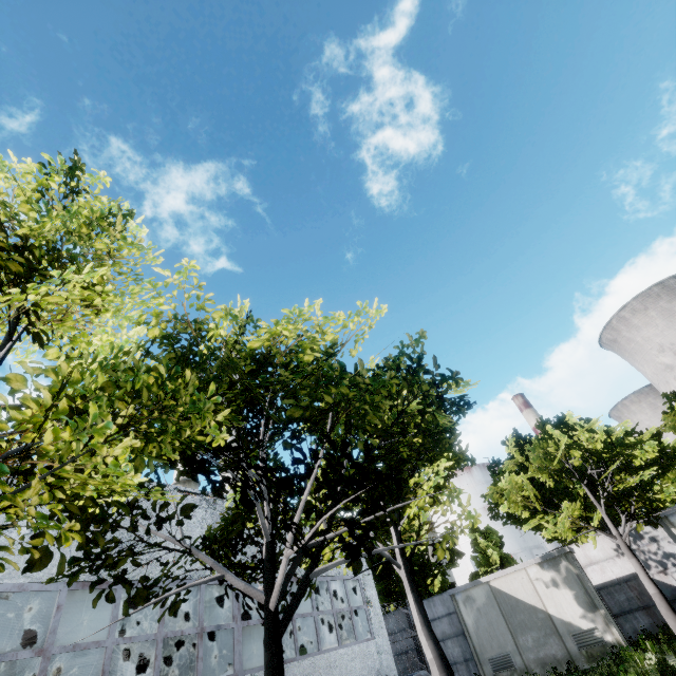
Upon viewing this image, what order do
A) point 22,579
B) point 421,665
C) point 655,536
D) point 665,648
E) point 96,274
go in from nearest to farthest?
1. point 96,274
2. point 22,579
3. point 665,648
4. point 655,536
5. point 421,665

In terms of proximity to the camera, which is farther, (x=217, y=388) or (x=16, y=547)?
(x=16, y=547)

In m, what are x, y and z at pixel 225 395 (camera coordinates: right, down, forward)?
(-1.75, 0.89, 5.25)

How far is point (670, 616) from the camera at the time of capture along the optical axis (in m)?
11.0

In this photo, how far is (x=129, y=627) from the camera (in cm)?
2133

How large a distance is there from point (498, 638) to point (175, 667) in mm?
21303

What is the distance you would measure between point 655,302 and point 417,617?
92.9m

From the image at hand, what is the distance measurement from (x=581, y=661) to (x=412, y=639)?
365 inches

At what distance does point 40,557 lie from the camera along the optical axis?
3156mm

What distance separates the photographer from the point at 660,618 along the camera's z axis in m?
14.0

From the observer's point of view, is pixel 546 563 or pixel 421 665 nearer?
pixel 546 563

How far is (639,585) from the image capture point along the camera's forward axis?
14750mm

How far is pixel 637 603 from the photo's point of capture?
1455 cm

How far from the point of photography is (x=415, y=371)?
22.3ft

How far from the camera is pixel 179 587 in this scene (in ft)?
19.7

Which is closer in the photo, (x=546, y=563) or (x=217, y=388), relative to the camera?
(x=217, y=388)

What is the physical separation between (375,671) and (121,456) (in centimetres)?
1704

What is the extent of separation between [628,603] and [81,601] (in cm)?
2429

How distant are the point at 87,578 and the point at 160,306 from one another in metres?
7.96

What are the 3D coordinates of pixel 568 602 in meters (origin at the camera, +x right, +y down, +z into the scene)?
(8.96, 10.27, 13.12)

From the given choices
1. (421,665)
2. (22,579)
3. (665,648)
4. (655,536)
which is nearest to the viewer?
(22,579)

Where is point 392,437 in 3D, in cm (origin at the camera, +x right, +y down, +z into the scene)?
(138, 252, 855)

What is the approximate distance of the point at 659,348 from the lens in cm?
7112
